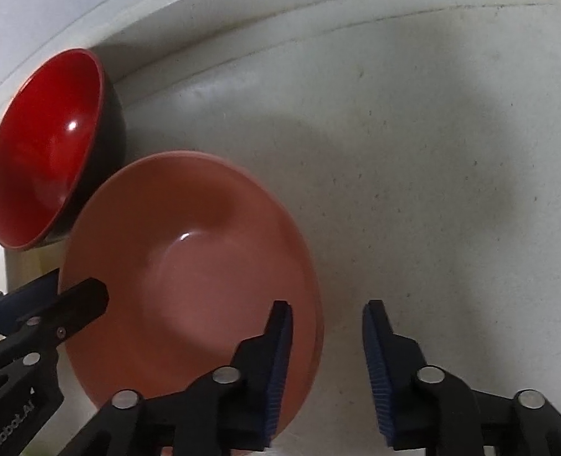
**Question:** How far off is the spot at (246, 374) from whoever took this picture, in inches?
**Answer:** About 3.2 in from the camera.

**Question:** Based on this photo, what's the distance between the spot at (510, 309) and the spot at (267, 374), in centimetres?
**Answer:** I'd say 13.0 cm.

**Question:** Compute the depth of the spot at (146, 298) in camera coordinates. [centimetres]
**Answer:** It's 17.0 cm away.

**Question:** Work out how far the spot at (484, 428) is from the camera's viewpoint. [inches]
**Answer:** The depth is 2.3 in.

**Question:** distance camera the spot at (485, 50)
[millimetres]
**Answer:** I'd estimate 161 mm.

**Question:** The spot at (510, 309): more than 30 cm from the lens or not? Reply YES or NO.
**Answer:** NO

